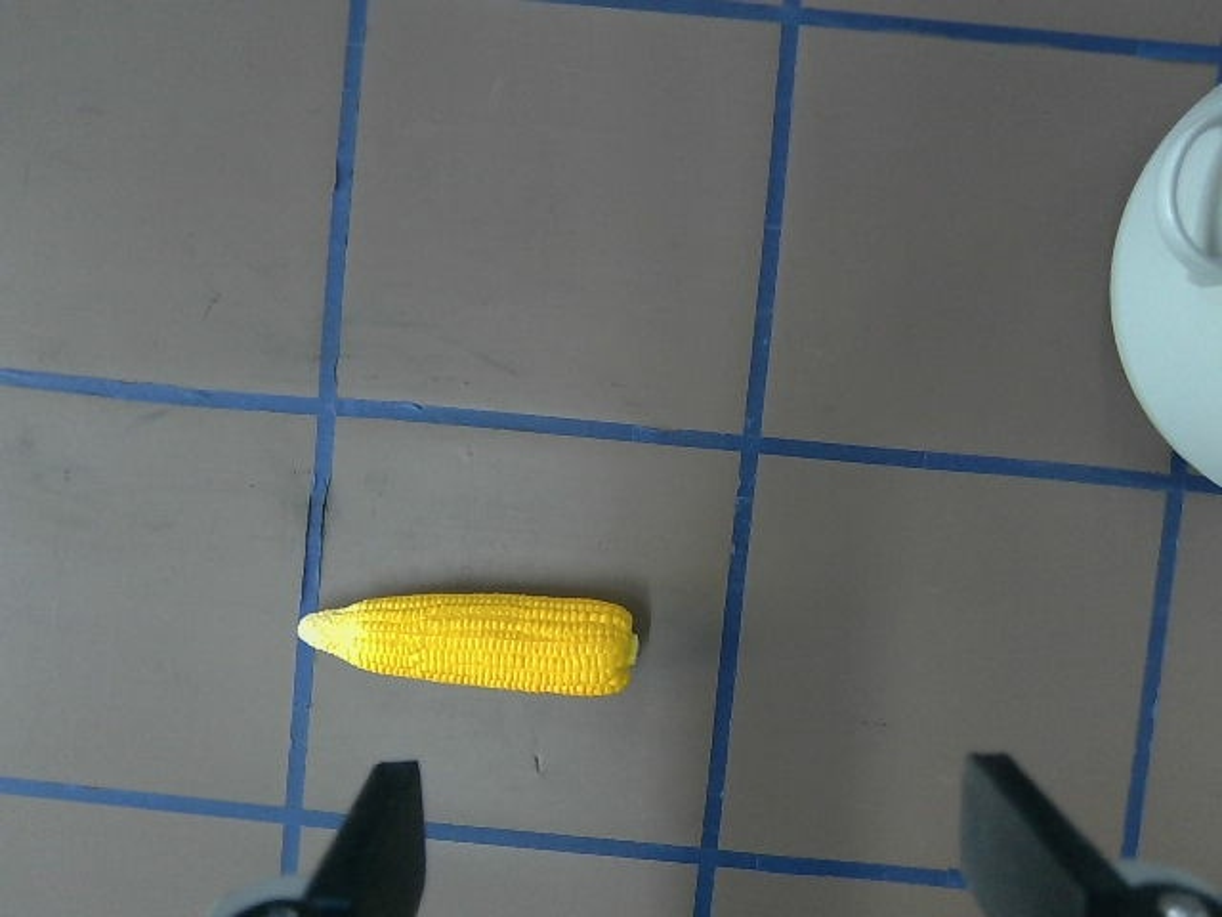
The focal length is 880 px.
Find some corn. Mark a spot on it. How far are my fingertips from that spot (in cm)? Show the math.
Where the fingertips would meet: at (684, 779), depth ≈ 16.0 cm
Corn: at (537, 644), depth ≈ 45.7 cm
Ahead = object depth - fingertip depth = 45.7 - 16.0 = 29.7 cm
Right of the fingertips ≈ -5.4 cm
Down from the fingertips ≈ 3.9 cm
Total distance = √(ahead² + right² + down²) = √(29.7² + (-5.4)² + 3.9²) = 30.4 cm
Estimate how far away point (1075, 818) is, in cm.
50.3
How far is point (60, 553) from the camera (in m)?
0.506
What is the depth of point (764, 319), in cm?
49.4
